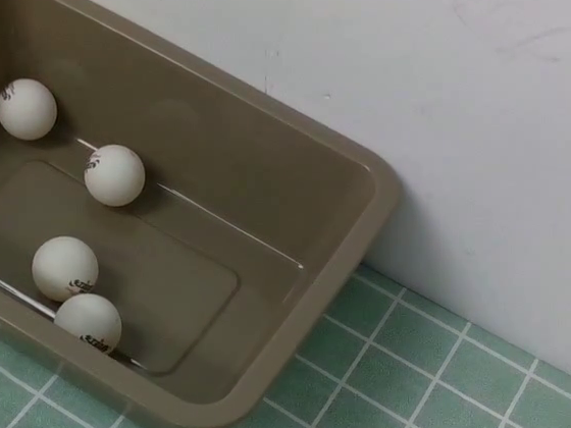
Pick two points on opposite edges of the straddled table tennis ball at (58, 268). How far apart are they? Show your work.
Actual span: about 3.9 cm
Opposite edges: (34, 279), (93, 255)
Apparent span = sqrt((93 - 34)^2 + (279 - 255)^2) = 64 px
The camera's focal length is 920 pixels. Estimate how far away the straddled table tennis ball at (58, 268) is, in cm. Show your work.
Distance from the camera = focal length * actual span / apparent span = 920 * 3.9 / 64 = 56.1 cm
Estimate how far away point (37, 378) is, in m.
0.55
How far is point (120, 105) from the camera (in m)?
0.62
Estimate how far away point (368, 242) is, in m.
0.52
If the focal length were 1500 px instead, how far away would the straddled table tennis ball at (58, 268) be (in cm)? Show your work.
Distance from the camera = focal length * actual span / apparent span = 1500 * 3.9 / 64 = 91.4 cm
